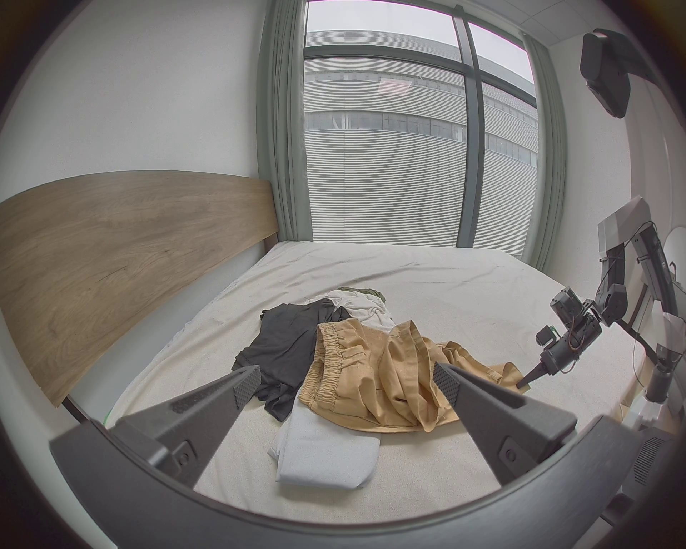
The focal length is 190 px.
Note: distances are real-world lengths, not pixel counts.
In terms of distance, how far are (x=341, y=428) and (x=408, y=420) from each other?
0.109 m

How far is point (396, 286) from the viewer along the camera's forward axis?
2.446 ft

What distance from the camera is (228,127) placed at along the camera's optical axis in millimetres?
740

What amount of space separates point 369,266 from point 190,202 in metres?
0.832

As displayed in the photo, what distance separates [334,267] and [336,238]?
0.660m

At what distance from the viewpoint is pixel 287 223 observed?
135.3cm

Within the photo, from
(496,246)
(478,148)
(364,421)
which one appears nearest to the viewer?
(364,421)

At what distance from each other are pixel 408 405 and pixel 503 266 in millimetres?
1255

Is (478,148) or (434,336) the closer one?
(434,336)

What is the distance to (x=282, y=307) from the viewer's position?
547 mm

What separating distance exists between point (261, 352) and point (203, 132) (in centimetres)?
94.9

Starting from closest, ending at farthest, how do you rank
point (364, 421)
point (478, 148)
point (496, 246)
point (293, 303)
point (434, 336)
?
1. point (364, 421)
2. point (434, 336)
3. point (293, 303)
4. point (478, 148)
5. point (496, 246)

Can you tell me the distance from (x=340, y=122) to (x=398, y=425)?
5.637ft

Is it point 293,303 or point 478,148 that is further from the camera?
point 478,148

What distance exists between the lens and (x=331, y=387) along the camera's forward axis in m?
0.280

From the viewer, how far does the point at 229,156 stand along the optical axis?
2.677ft

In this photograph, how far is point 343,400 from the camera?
0.882 feet

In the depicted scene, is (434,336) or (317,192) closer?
(434,336)

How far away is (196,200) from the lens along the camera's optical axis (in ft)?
1.814

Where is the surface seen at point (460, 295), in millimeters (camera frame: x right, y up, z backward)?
(476, -84, -673)

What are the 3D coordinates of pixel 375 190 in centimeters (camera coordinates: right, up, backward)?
(25.9, 67.4, -138.8)

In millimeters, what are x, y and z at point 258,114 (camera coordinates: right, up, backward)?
(-613, 1164, -1007)

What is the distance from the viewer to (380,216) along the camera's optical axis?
1.459 meters
